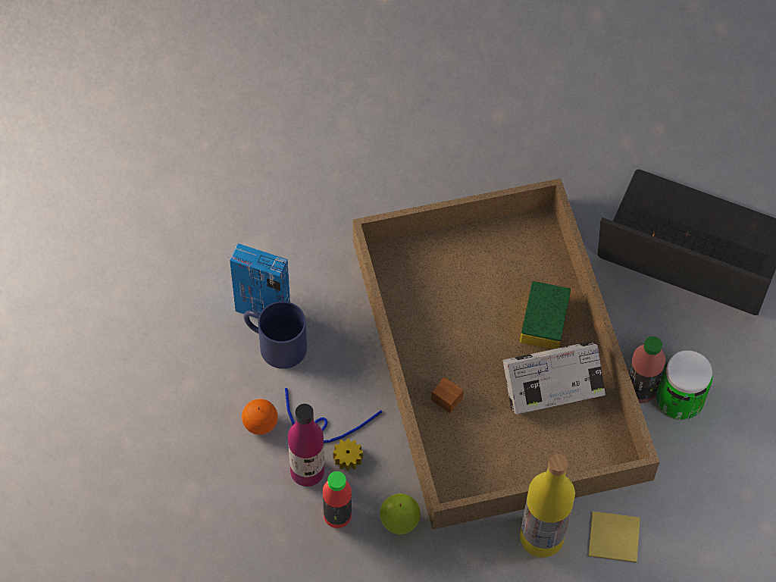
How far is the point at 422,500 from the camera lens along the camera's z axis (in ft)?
10.688

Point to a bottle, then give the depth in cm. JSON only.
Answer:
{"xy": [548, 509], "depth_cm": 304.3}

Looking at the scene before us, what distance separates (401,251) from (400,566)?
2.052 feet

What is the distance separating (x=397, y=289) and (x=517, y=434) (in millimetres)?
364

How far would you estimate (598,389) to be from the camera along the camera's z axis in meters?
3.326

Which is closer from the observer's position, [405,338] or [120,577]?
[120,577]

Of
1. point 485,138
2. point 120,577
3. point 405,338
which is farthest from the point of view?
point 485,138

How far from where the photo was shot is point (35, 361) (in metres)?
3.383

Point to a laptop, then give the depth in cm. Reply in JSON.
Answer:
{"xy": [696, 232], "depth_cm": 352.8}

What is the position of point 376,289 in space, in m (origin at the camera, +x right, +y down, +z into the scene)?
(-0.021, -0.003, 3.383)

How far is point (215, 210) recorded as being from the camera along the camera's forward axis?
11.652 feet

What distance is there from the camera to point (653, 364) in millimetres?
3247

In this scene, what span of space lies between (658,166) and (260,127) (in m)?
0.774

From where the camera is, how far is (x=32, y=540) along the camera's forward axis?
126.34 inches

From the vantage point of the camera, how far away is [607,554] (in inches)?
126.30

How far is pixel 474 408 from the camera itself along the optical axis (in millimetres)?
3346

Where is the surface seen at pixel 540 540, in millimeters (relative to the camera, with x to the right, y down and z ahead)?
(256, 419, 3147)

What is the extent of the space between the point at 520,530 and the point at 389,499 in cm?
23.1

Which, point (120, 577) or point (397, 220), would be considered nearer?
point (120, 577)
